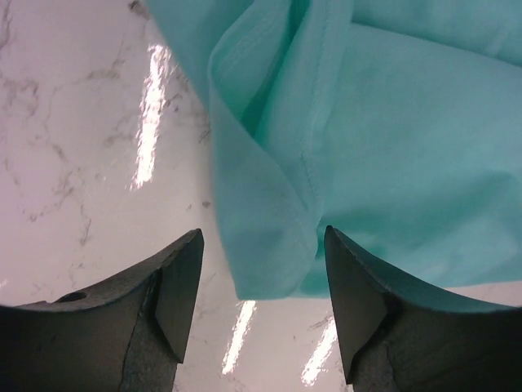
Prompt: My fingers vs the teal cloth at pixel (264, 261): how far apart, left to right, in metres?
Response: right 0.001

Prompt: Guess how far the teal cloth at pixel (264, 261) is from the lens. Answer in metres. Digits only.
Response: 0.182

